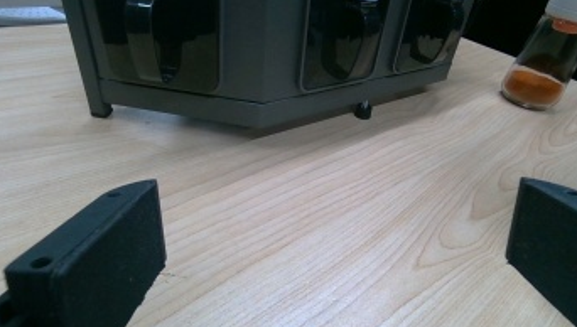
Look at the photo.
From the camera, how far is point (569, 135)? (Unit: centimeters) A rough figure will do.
36
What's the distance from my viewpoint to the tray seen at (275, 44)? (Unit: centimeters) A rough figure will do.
23
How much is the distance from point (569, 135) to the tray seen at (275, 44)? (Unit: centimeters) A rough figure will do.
32
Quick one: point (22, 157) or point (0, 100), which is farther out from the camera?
point (0, 100)
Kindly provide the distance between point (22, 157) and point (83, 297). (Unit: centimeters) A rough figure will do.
22
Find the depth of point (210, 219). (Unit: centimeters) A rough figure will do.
21
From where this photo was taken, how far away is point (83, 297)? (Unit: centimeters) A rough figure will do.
6
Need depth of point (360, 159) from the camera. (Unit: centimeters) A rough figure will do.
28
